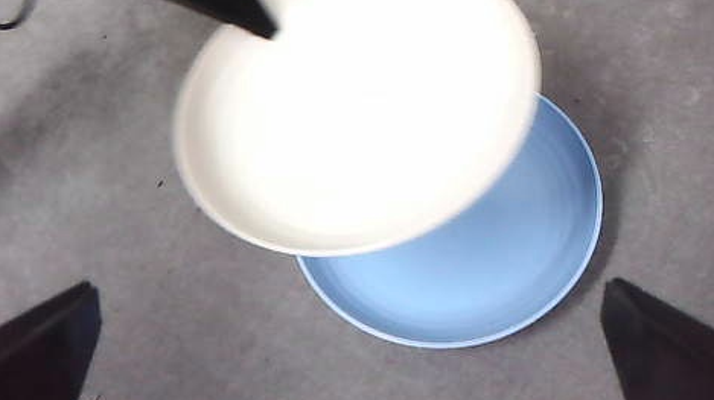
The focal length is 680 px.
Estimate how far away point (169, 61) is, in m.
0.59
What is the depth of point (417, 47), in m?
0.39
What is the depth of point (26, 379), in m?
0.10
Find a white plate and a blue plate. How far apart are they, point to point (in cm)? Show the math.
White plate: pixel (343, 136), depth ≈ 39.1 cm
Blue plate: pixel (475, 280), depth ≈ 42.9 cm
Gap in the image plane ≈ 12.2 cm
Depth gap = 42.9 − 39.1 = 3.8 cm
Straight-line distance = √(gap in the image plane² + depth gap²) = √(12.2² + 3.8²) = 12.8 cm
